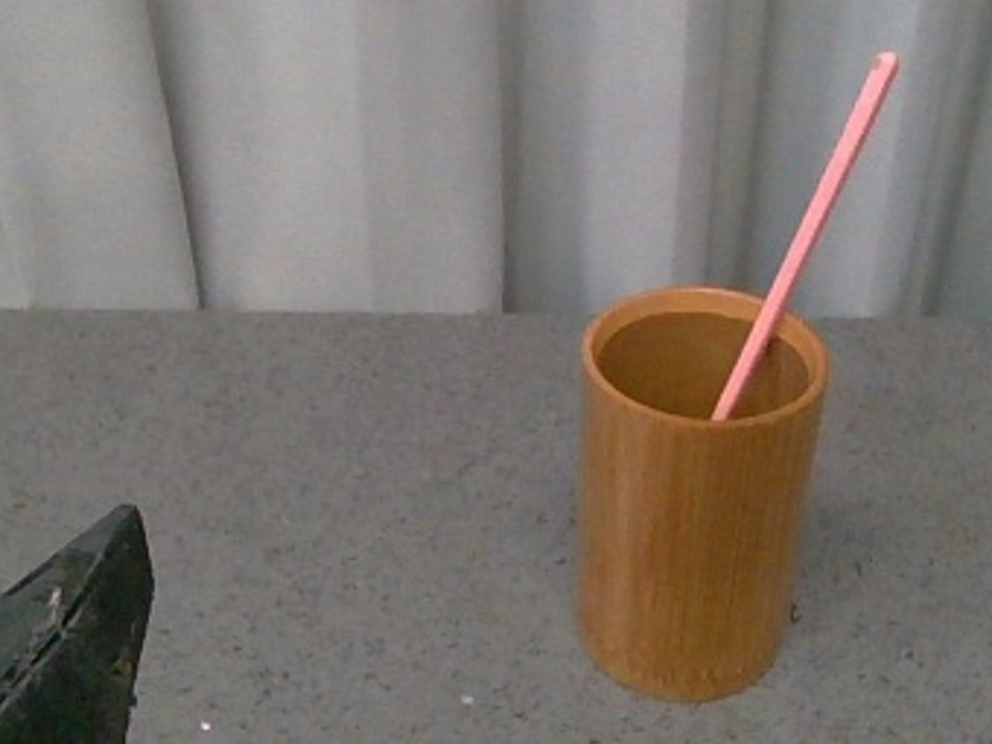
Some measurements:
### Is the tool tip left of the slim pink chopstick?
Yes.

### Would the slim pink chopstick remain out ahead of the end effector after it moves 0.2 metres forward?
Yes.

